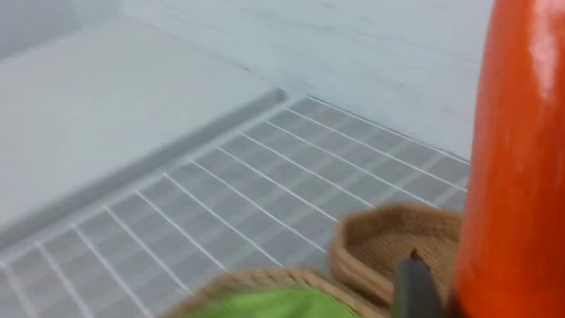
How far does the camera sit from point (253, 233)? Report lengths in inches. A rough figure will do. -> It's roughly 21 in from the lens.
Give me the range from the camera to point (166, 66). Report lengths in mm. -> Roughly 843 mm.
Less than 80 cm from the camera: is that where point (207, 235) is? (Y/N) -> Y.
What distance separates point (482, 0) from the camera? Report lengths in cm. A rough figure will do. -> Its depth is about 49 cm.
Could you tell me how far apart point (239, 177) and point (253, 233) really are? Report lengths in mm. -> It's about 101 mm.
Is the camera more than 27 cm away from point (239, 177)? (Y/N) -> Y.
